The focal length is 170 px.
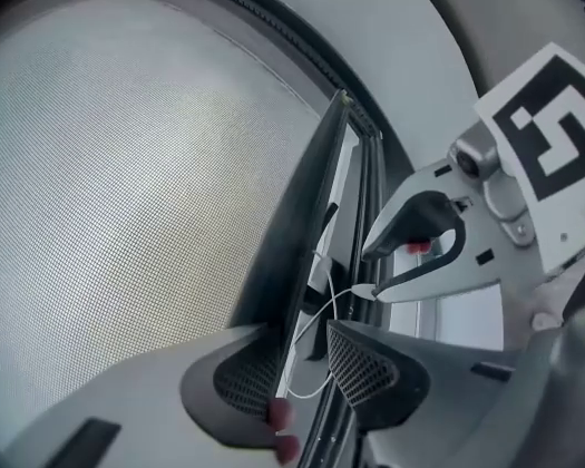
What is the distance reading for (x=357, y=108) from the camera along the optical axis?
306 mm

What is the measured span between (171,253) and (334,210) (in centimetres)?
17.9

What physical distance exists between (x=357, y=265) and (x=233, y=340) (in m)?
0.164

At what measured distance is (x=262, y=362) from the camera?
71mm

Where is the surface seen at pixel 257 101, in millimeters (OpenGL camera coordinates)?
(-62, 230, -252)

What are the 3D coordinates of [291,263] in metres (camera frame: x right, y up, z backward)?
(-0.001, -0.020, -0.110)

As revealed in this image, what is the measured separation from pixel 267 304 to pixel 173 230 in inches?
4.94

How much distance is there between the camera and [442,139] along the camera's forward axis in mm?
327

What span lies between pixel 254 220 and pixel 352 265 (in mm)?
131

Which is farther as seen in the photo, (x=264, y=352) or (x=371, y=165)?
(x=371, y=165)

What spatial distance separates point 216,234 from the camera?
0.174 m

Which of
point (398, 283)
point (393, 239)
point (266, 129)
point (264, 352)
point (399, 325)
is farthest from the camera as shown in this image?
point (399, 325)

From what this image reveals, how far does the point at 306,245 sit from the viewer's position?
11.9 centimetres

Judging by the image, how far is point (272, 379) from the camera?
7.6cm

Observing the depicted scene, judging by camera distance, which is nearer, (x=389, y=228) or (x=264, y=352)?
(x=264, y=352)

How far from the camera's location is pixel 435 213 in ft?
0.373

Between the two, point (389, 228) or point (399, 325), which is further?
point (399, 325)

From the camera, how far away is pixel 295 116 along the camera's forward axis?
297 millimetres

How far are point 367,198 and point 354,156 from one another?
0.453ft

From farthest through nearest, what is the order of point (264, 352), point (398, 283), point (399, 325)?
point (399, 325) → point (398, 283) → point (264, 352)

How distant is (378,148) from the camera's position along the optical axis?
316 mm

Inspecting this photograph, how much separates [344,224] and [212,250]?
17.5 cm

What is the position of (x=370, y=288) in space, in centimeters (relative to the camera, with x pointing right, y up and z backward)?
(8.5, -5.8, -16.6)
